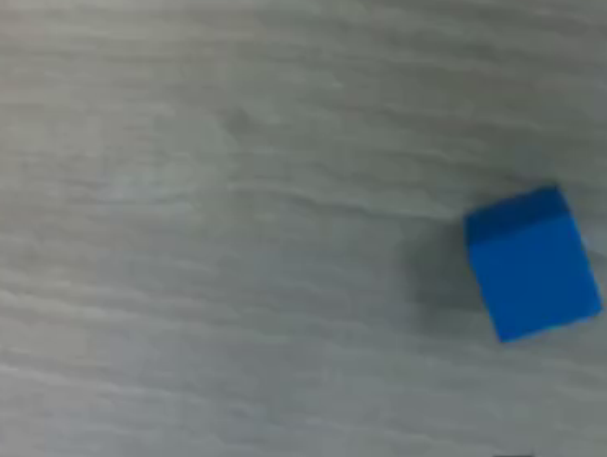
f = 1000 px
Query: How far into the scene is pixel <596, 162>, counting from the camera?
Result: Pixel <596, 162> sits 24.0 centimetres from the camera.
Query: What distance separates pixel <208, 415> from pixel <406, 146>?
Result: A string stretched from pixel <208, 415> to pixel <406, 146> would measure 9.0 centimetres.
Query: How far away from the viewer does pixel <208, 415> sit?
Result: Looking through the camera, pixel <208, 415> is about 27.3 centimetres away.
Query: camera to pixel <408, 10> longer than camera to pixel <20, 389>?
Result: No
